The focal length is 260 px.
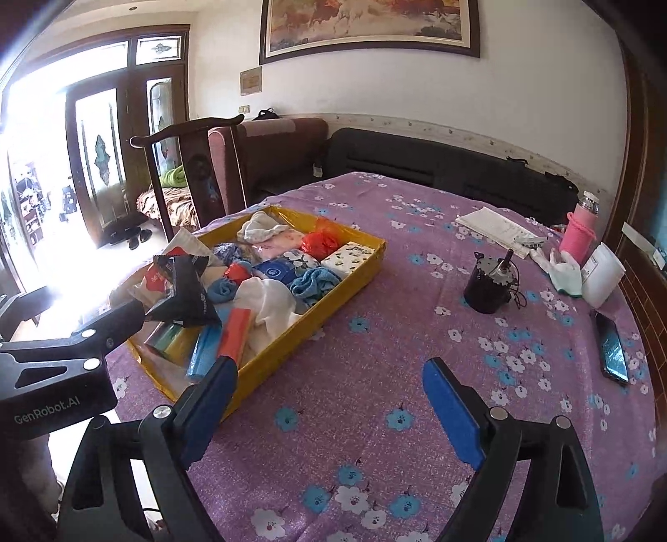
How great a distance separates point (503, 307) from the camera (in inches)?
11.96

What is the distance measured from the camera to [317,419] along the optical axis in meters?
0.192

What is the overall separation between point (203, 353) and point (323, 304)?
0.405 ft

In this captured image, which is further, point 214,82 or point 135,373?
point 214,82

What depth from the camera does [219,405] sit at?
0.276 ft

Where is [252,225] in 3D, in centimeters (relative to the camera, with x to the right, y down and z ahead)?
(-11.9, -9.6, 37.1)

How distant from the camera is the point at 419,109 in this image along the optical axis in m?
1.384

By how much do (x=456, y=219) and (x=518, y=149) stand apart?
4.440ft

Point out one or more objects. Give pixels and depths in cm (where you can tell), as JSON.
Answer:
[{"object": "yellow tray", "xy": [354, 273], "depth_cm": 28.6}, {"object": "pink bottle", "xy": [577, 234]}, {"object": "phone", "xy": [613, 352]}, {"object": "black foil bag", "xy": [186, 290], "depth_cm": 21.6}, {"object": "black cup", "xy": [490, 284], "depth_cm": 27.3}, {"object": "white container", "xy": [603, 275]}]

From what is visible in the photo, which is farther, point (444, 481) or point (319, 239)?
point (319, 239)

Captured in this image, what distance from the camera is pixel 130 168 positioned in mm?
2050

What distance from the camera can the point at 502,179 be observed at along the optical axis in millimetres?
1180

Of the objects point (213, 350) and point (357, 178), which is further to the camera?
point (357, 178)

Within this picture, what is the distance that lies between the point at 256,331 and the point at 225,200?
4.397 feet

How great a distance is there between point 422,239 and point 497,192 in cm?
125.0

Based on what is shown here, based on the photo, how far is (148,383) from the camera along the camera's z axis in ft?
0.615

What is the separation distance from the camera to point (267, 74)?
173.7 centimetres

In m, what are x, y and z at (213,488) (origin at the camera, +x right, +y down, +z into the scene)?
(-0.085, 0.146, 0.130)
